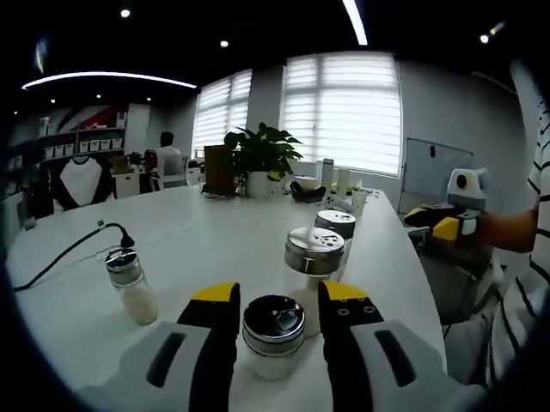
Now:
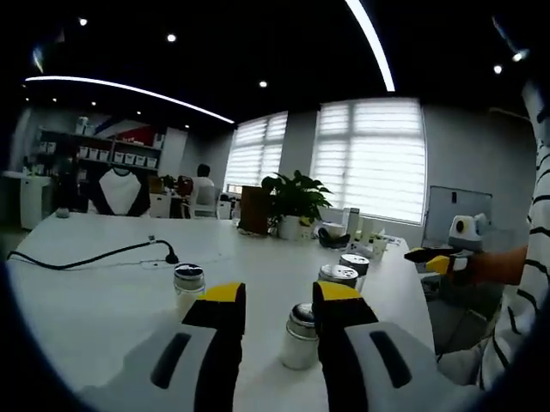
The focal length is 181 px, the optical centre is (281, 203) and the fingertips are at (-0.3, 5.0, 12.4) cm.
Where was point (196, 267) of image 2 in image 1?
[130, 252]
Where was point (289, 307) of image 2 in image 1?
[263, 281]
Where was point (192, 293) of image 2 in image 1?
[132, 286]
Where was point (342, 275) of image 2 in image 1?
[322, 244]
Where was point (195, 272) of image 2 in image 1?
[128, 259]
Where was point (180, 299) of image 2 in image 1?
[123, 296]
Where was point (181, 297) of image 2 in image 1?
[124, 293]
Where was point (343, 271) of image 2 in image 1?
[321, 238]
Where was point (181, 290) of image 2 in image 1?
[119, 286]
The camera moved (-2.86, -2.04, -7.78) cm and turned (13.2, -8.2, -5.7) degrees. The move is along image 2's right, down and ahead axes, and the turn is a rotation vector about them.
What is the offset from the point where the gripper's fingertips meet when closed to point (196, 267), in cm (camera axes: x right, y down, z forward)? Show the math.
In image 1: (130, 252)
Lens distortion: too large to triangulate
Estimated depth ~ 23.0 cm
Right of the camera ~ -12.2 cm
Down from the camera ~ 9.3 cm
Offset = (right, down, depth) - fingertips = (-12.2, 9.3, 23.0) - (-0.3, 5.0, 12.4) = (-11.9, 4.3, 10.6) cm
Between the fingers? no
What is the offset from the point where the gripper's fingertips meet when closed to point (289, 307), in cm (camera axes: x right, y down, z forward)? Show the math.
In image 1: (263, 281)
Lens distortion: too large to triangulate
Estimated depth ~ 30.6 cm
Right of the camera ~ 1.6 cm
Down from the camera ~ 20.0 cm
Offset = (right, down, depth) - fingertips = (1.6, 20.0, 30.6) - (-0.3, 5.0, 12.4) = (1.9, 15.0, 18.2) cm
Between the fingers? no
